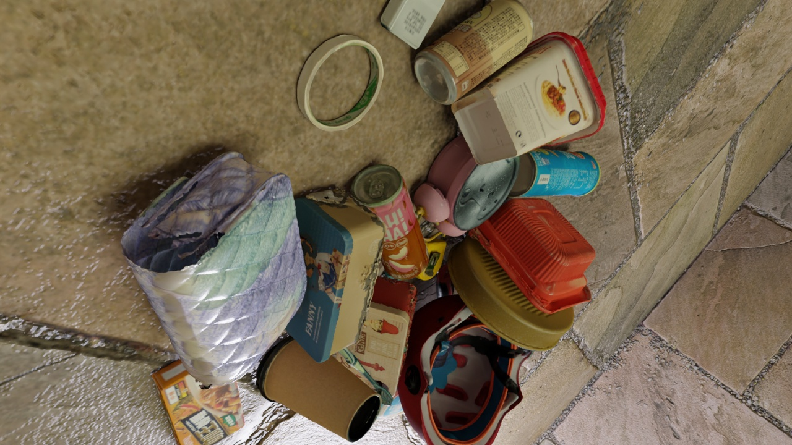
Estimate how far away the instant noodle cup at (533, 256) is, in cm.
79.2
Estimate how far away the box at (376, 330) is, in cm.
72.4
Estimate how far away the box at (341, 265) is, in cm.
58.9
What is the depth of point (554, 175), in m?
0.79
